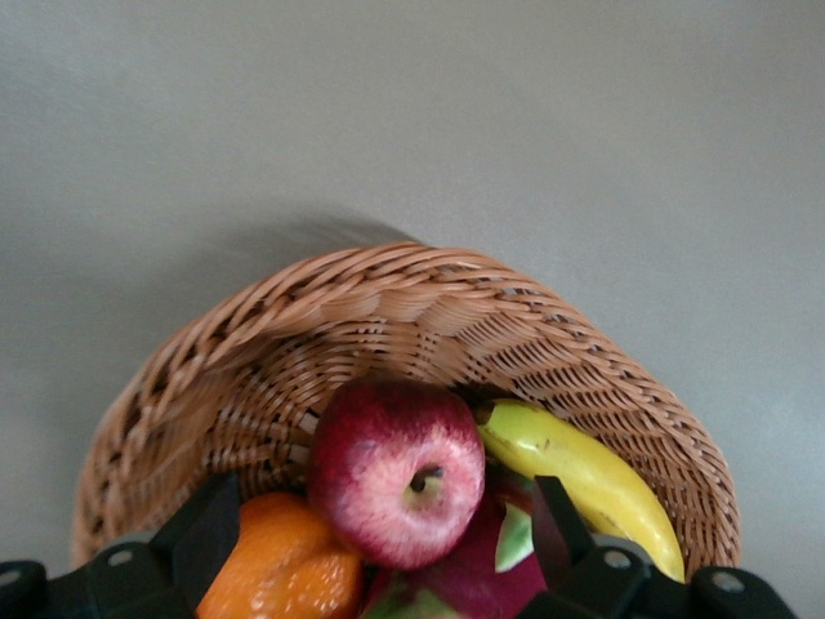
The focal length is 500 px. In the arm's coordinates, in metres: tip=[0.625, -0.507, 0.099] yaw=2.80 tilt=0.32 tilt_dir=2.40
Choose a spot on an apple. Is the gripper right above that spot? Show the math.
Apple: at (396, 451)
Spot straight below the gripper: (377, 487)
Gap right in the picture ≈ 0.007 m
Gap up in the picture ≈ 0.012 m
Picture right, in the arm's axes = (cos(yaw), sin(yaw)) = (cos(2.80), sin(2.80)) = (-0.942, 0.335)
Picture up, in the arm's axes = (-sin(yaw), cos(yaw)) = (-0.335, -0.942)
Move = gap right · picture right + gap up · picture up = 0.007 · (-0.942, 0.335) + 0.012 · (-0.335, -0.942) = (-0.011, -0.009) m
New position = tip + move = (0.625, -0.507) + (-0.011, -0.009) = (0.614, -0.516) m
Length of the move = √((-0.011)² + (-0.009)²) = 0.014 m
Lined up (within 0.02 m)? 0.014 < 0.02, so yes
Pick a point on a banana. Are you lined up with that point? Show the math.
Banana: at (525, 437)
Spot straight below the gripper: (377, 487)
Gap right in the picture ≈ 0.086 m
Gap up in the picture ≈ -0.017 m, ignoring height (the point only appears above the landing spot because of the viewpoint)
Picture right, in the arm's axes = (cos(yaw), sin(yaw)) = (cos(2.80), sin(2.80)) = (-0.942, 0.335)
Picture up, in the arm's axes = (-sin(yaw), cos(yaw)) = (-0.335, -0.942)
Move = gap right · picture right + gap up · picture up = 0.086 · (-0.942, 0.335) + (-0.017) · (-0.335, -0.942) = (-0.075, 0.045) m
New position = tip + move = (0.625, -0.507) + (-0.075, 0.045) = (0.550, -0.462) m
Length of the move = √((-0.075)² + 0.045²) = 0.087 m
Lined up (within 0.02 m)? 0.087 ≥ 0.02, so no
